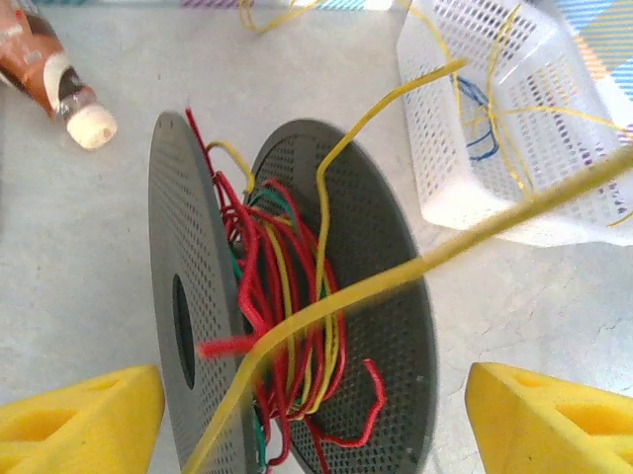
Q1. what sideways move puts the gripper in line with the bottle?
A: 19.4 cm to the right B: 19.4 cm to the left
A1. B

Q2. How far ahead of the fingertips, in the direction they point, is the bottle?
A: 12.0 cm B: 3.2 cm C: 23.0 cm D: 6.2 cm
A2. C

Q3. Operator here: in the gripper camera, should I jog up or down to aim at the bottle?
A: up B: down
A3. A

